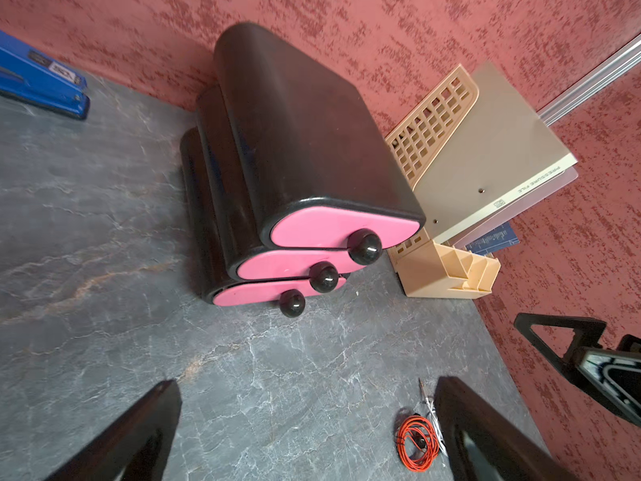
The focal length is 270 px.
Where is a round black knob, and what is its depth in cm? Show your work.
Position in the image: (363, 244)
Opposite edges: (356, 231), (372, 263)
Apparent size = √((372 - 356)² + (263 - 231)²) = 36 px
Physical size ≈ 2.9 cm
Distance = focal length · physical size / apparent size = 270 · 2.9 / 36 = 21.8 cm
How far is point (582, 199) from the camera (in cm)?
62.1
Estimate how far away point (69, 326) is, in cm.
21.4
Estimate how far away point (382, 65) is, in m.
0.467
